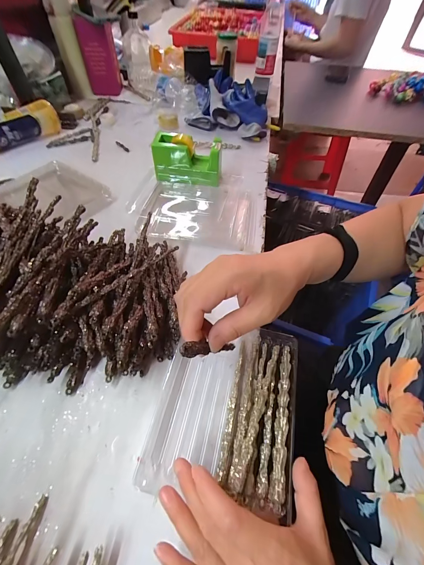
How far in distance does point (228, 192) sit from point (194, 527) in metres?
0.487

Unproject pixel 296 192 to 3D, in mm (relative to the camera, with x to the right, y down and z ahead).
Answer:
(339, -361, 1067)

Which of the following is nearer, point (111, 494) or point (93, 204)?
point (111, 494)

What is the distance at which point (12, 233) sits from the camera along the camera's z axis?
273 millimetres

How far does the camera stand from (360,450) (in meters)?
0.240

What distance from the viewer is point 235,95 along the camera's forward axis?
68.1 cm

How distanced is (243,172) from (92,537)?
0.595 meters

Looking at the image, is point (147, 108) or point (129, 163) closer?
point (129, 163)

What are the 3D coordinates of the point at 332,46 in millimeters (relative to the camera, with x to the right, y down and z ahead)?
(544, -1070, 1200)

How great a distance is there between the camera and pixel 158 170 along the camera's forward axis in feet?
1.717

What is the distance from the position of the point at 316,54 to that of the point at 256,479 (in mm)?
1534

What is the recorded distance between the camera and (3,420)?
28.2 cm

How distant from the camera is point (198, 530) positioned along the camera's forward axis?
208 mm

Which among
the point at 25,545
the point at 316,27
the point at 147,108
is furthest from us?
the point at 316,27

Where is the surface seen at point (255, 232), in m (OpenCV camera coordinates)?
(0.076, -0.088, 0.462)

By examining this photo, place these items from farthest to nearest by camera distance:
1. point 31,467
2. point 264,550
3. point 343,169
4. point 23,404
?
point 343,169
point 23,404
point 31,467
point 264,550

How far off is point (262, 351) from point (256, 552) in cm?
17.5

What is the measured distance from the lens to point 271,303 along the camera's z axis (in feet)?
0.734

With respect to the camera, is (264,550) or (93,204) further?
(93,204)

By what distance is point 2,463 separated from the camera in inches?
10.22

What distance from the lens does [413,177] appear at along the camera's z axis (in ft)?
5.503

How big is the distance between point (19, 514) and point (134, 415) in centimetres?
11.9

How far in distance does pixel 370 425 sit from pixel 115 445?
243 mm
